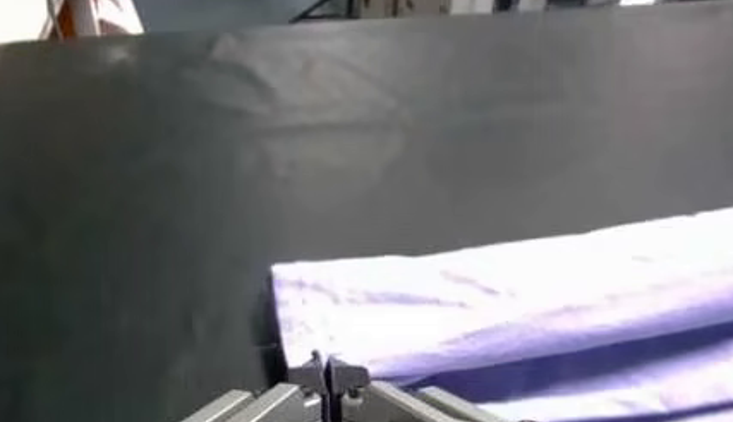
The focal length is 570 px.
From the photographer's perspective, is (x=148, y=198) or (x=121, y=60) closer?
(x=148, y=198)

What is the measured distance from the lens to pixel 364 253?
0.346m

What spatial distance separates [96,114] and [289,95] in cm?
15.9

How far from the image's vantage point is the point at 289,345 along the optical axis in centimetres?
27.5

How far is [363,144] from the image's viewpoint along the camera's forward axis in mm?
433

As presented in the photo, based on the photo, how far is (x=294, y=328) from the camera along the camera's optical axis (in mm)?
276

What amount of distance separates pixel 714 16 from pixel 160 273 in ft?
2.175

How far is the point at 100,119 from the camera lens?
43.6 centimetres

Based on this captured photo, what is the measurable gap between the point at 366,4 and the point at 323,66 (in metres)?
1.527

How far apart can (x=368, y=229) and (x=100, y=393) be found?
18.4 cm

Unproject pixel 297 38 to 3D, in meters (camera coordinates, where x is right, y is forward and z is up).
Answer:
(-0.070, 0.565, 0.171)

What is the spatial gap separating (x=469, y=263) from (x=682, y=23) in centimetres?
50.5

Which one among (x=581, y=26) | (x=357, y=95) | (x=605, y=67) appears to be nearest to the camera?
(x=357, y=95)

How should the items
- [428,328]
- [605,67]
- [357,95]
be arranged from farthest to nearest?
[605,67] > [357,95] > [428,328]

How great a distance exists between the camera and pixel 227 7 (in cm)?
267.8

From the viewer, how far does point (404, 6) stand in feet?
5.385

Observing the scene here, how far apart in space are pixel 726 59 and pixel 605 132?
21.5cm

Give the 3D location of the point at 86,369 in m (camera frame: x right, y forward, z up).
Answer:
(-0.141, 0.265, -0.079)

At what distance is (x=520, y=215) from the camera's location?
385 millimetres

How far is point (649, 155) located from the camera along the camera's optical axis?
1.480 feet

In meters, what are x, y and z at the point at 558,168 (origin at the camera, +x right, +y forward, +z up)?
(0.137, 0.428, 0.030)

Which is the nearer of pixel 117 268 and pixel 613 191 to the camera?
pixel 117 268

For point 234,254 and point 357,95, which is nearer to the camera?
point 234,254
